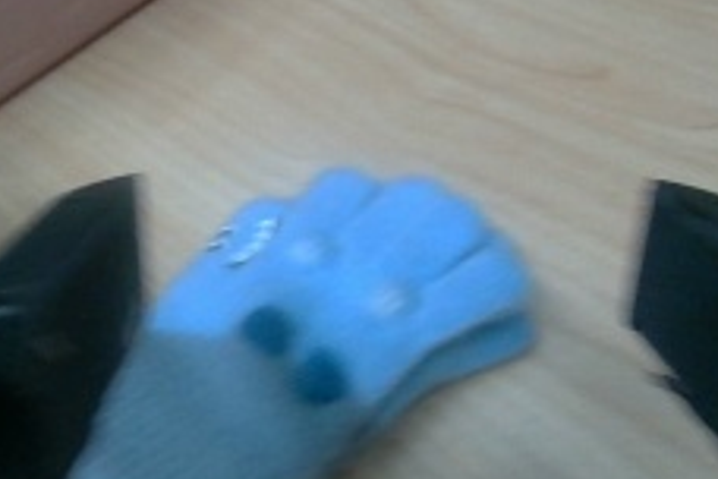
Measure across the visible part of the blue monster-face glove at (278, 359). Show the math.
Real span ≈ 7.2 cm
Opposite edges: (205, 253), (347, 457)
Span in the image = sqrt((347 - 205)^2 + (457 - 253)^2) = 249 px
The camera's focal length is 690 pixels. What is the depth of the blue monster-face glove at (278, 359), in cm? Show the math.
Depth = focal length * real span / span in the image = 690 * 7.2 / 249 = 20.0 cm
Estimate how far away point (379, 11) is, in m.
0.291
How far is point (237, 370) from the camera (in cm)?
18.0
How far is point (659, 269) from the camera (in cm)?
8.6
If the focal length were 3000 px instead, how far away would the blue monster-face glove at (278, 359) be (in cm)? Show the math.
Depth = focal length * real span / span in the image = 3000 * 7.2 / 249 = 86.7 cm
